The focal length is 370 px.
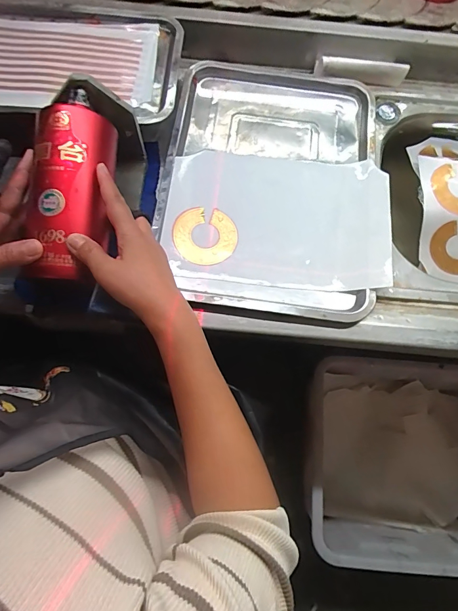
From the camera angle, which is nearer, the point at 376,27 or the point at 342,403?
the point at 376,27

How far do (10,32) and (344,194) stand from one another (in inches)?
22.65

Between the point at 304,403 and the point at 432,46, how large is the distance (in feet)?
2.863

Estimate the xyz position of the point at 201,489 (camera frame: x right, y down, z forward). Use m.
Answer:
(-0.024, 0.160, 0.320)

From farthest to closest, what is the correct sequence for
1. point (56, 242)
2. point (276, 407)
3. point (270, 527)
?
point (276, 407)
point (56, 242)
point (270, 527)

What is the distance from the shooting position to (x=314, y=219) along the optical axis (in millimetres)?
510

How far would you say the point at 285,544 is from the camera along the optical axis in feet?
0.980

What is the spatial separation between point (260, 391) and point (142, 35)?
894 mm

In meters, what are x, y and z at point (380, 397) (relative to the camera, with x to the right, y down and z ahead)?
(0.413, 0.250, 1.004)

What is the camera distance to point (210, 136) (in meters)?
0.550

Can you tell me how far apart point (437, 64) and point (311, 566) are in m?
1.170

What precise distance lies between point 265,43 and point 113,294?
0.517 meters

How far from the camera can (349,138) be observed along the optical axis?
21.19 inches

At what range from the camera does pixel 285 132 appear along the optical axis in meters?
0.546

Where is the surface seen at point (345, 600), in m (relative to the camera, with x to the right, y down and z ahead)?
(0.308, 0.778, 0.972)

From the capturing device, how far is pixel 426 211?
53.6 cm

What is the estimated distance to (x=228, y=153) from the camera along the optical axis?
544 millimetres

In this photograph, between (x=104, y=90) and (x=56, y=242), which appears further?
(x=104, y=90)

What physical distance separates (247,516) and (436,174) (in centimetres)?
53.1

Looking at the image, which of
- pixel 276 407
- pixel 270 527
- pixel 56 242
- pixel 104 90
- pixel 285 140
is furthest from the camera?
pixel 276 407

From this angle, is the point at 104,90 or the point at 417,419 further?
the point at 417,419

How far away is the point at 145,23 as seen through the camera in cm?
54.3

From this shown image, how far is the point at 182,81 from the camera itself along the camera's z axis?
564 mm
